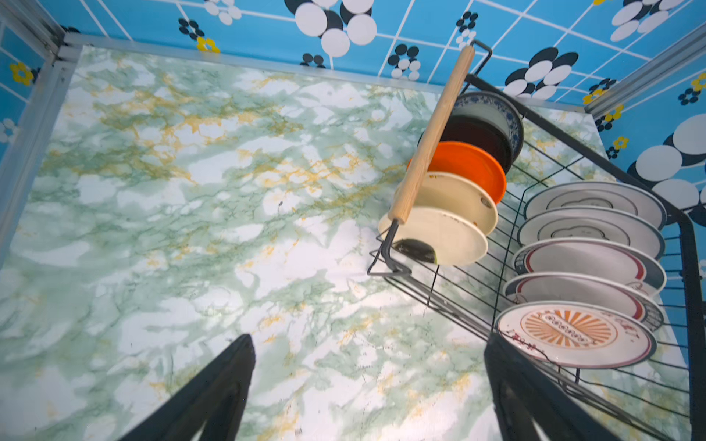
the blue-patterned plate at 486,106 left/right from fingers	193 millimeters to the right
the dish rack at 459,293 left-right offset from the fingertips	165 millimeters to the right
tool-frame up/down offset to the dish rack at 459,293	229 millimeters down
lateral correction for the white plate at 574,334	right
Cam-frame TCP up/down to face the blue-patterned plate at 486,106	up
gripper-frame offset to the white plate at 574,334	299 millimeters to the right, 223 millimeters down, 174 millimeters forward
